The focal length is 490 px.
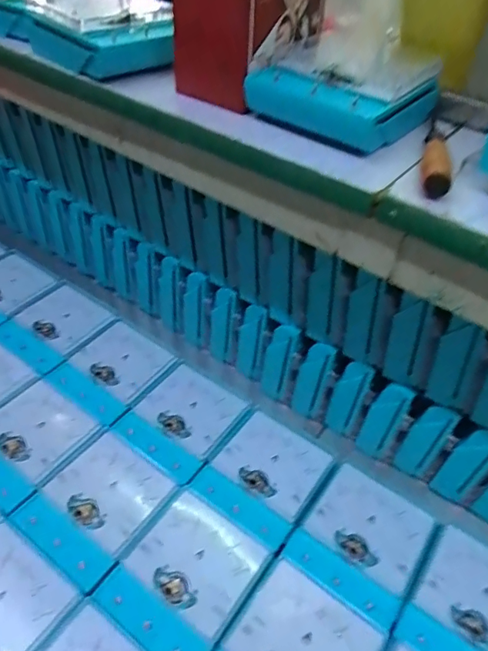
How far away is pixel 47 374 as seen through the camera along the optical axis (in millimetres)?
529

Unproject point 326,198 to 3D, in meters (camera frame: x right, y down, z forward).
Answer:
(0.052, -0.080, 0.308)

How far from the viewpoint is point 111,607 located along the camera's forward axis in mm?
372

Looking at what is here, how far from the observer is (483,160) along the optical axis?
10.91 inches

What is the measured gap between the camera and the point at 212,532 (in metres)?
0.41

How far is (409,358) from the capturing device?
1.417ft

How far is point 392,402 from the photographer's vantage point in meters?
0.46

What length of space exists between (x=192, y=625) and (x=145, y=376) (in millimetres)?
246

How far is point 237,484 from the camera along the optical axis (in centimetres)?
45.4

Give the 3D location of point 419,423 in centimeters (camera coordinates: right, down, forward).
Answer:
(16.5, 9.3, 45.9)

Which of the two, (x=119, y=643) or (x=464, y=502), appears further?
(x=464, y=502)

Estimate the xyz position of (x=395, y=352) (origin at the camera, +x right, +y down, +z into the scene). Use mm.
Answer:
(136, 25, 436)

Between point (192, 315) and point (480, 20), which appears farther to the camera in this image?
point (192, 315)

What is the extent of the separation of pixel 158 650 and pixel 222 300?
0.33m

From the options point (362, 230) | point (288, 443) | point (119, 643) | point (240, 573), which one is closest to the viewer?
point (362, 230)

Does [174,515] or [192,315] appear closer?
[174,515]

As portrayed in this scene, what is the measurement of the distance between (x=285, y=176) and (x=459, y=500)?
0.37 meters

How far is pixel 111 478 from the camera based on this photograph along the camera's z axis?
44.5cm

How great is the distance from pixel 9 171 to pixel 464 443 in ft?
2.20

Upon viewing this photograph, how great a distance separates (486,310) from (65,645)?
0.37m

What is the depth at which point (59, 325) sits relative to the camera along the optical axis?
581 millimetres

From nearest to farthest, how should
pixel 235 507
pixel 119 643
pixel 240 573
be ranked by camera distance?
pixel 119 643
pixel 240 573
pixel 235 507

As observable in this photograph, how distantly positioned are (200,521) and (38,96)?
1.339ft
